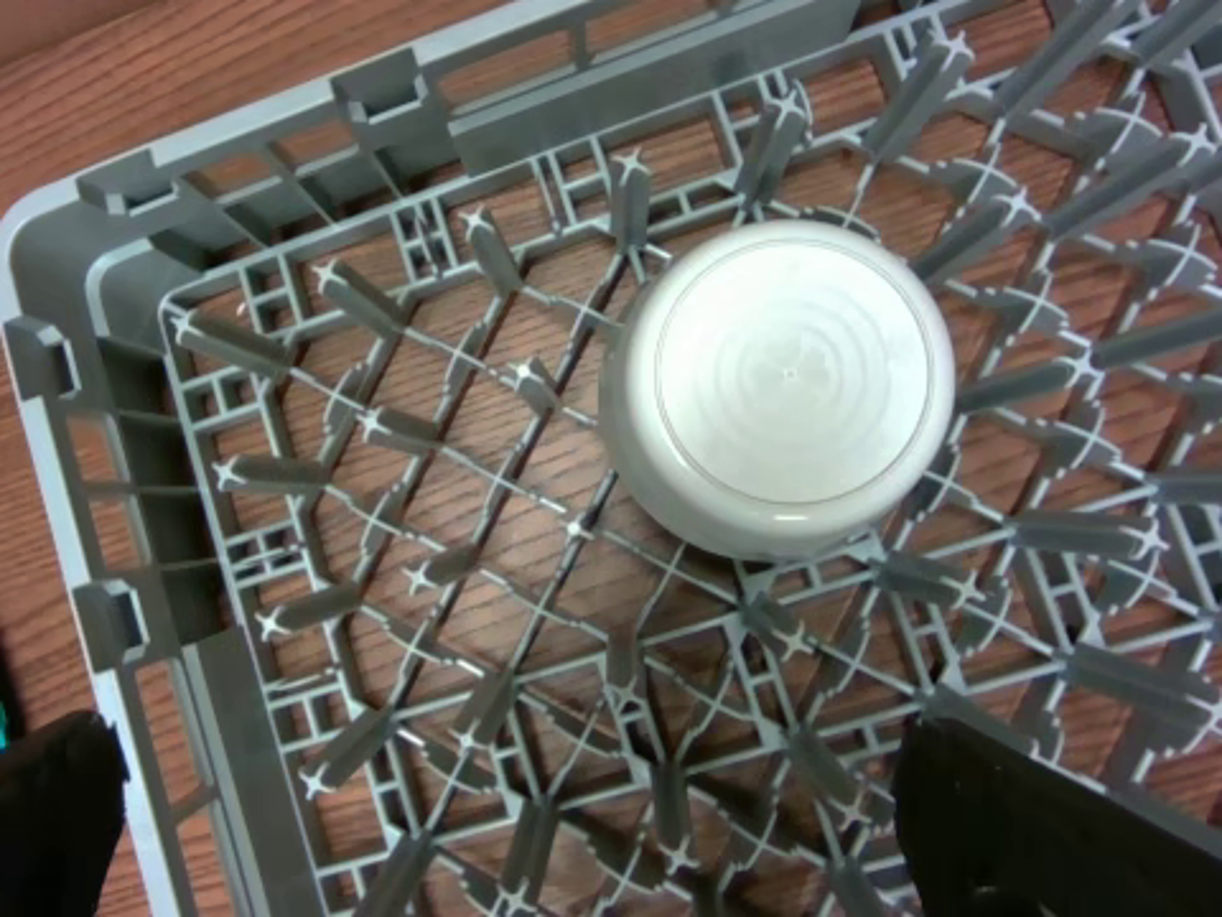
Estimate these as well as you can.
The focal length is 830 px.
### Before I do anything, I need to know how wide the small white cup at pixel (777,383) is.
11.1 centimeters

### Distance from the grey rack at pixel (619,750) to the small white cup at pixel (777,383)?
16.7 centimeters

